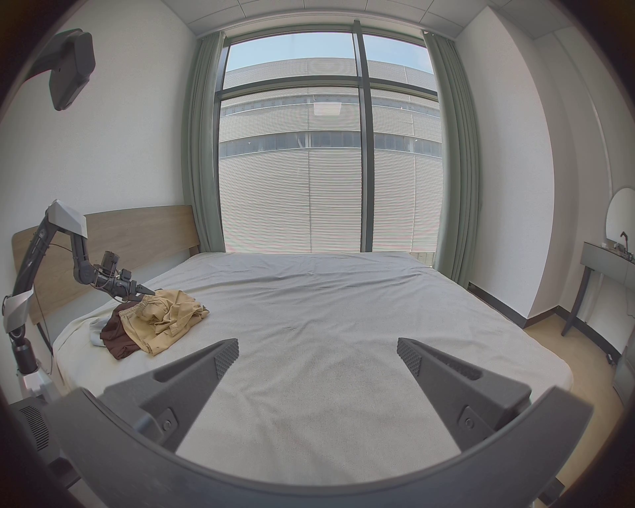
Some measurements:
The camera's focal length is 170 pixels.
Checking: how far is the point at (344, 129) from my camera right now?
1.366 metres.

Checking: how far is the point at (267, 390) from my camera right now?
0.322 metres.

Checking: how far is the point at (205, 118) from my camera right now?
1.127 metres.

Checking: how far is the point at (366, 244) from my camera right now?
1.488 metres.

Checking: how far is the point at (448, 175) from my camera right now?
1.188 metres.

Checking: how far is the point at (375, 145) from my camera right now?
1.309 metres.

